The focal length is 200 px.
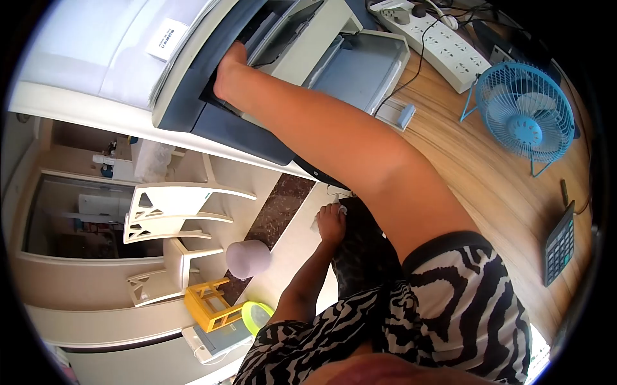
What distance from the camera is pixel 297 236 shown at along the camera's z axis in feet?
4.25

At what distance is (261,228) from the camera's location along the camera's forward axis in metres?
1.46

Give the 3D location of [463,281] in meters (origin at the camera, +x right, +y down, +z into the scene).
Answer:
(0.112, 0.066, 0.091)

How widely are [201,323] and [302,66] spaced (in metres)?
1.71

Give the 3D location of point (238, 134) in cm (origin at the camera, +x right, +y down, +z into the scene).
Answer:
(-10.5, -8.6, 31.0)

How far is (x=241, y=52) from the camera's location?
8.99 inches

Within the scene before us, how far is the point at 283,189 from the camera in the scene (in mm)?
1388

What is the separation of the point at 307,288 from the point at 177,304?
153.9 centimetres

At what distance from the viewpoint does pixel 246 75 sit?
20.3 cm

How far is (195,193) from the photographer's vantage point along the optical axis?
1.18m

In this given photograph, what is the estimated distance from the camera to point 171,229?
4.573 ft

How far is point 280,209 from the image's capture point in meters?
1.39

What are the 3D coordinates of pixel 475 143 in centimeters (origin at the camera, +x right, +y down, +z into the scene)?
(30.5, -7.6, 24.1)

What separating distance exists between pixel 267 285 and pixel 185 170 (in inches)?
43.67

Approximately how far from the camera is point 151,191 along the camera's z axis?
2.882 feet
